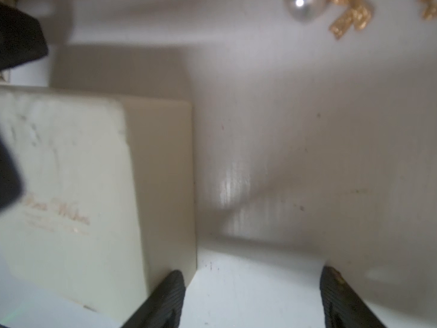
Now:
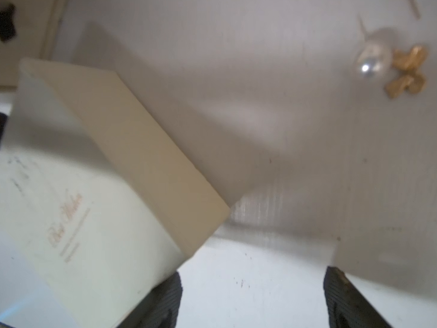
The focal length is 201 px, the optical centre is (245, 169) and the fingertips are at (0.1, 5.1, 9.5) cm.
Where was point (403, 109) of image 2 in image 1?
[353, 50]
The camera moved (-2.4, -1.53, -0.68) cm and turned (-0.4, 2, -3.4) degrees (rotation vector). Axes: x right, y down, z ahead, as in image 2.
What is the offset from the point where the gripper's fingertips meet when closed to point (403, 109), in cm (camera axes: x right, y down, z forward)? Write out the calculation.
Match in image 1: (353, 50)
Lens distortion: small
With the camera's turn undone = (353, 50) rotated by (0.4, -2, 3.4) degrees = (351, 57)
Shift in x = 351 - 403 = -52 px
Pixels from centre = 351 - 245 = 106 px
Depth = (focal length * move right - pixels from centre * move ahead) / shift = (201 * (-2.4) - 106 * (-0.68)) / (-52) = (-482.4 - (-72.08)) / (-52) = -410.32 / (-52) = 7.9 cm
Right of the camera: about 6.2 cm
Down from the camera: about -2.2 cm
Offset = (right, down, depth) - fingertips = (6.2, -2.2, 7.9) - (0.1, 5.1, 9.5) = (6.1, -7.3, -1.6) cm
Would closing now pinch that exact spot? no
